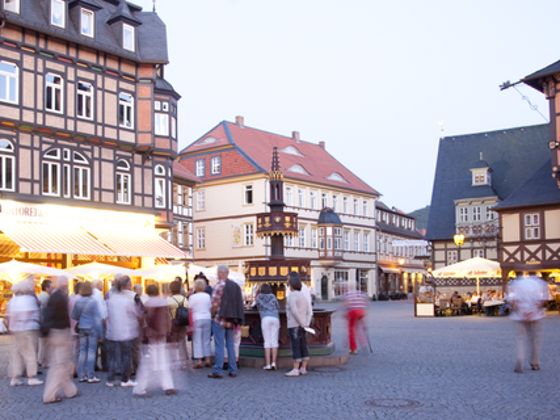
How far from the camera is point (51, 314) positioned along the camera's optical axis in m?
9.76

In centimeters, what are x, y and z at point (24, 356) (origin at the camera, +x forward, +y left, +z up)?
(1122, 388, -222)

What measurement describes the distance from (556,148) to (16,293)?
2753 cm

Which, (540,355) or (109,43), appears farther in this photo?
(109,43)

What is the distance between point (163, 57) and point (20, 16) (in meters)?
7.03

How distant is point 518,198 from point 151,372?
3066cm

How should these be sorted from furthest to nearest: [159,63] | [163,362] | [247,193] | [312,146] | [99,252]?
1. [312,146]
2. [247,193]
3. [159,63]
4. [99,252]
5. [163,362]

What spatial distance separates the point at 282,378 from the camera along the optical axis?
11.9 meters

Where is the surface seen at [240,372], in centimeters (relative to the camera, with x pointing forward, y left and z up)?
(1282, 67, -275)

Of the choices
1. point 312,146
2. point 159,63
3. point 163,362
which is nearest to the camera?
point 163,362

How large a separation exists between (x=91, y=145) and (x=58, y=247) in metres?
5.62

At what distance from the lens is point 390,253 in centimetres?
7391

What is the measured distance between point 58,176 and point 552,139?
68.4 ft

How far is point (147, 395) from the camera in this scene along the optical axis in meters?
10.2

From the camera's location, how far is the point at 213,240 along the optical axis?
57.6m

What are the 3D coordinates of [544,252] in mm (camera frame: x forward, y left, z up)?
(37780, -12761, -2063)

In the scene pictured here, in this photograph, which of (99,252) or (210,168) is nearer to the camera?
(99,252)

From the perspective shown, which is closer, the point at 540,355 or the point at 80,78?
the point at 540,355

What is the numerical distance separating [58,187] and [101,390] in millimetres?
19187

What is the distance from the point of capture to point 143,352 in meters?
11.7

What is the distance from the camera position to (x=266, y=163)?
57794 millimetres

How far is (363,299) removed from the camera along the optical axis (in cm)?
1547

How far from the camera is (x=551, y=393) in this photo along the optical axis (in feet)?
33.5
